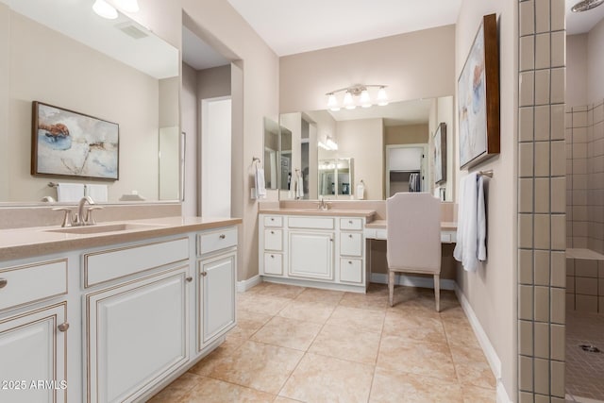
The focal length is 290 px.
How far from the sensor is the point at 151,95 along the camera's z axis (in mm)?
1932

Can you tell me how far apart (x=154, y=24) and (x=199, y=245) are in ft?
4.86

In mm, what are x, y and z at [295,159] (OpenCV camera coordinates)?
(-77, -518, 3676)

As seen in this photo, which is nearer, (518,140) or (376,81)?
(518,140)

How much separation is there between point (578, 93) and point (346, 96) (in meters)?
2.21

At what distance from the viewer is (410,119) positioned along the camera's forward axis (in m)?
3.25

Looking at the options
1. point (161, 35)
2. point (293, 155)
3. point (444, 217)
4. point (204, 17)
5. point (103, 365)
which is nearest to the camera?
point (103, 365)

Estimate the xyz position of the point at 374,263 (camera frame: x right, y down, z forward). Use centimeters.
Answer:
(83, 72, 338)

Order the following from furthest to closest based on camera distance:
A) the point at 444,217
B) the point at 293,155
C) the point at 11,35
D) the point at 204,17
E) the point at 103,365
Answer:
the point at 293,155
the point at 444,217
the point at 204,17
the point at 11,35
the point at 103,365

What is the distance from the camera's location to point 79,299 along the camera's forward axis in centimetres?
101

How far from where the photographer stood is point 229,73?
3.82 metres

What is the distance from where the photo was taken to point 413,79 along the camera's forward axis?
3199 mm

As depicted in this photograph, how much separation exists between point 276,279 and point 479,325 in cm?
199

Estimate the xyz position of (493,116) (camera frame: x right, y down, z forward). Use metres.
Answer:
(0.98, -0.44, 1.51)

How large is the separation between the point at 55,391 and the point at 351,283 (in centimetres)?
241

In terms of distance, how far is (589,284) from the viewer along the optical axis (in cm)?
242

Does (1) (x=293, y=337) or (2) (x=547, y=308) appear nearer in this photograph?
(2) (x=547, y=308)

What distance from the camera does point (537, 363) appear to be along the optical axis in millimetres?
1184

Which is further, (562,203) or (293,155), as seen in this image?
(293,155)

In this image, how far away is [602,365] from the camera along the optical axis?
64.5 inches

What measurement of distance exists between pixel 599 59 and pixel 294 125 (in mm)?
2941

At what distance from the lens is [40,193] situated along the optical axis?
1.39m

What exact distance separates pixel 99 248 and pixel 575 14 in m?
3.80
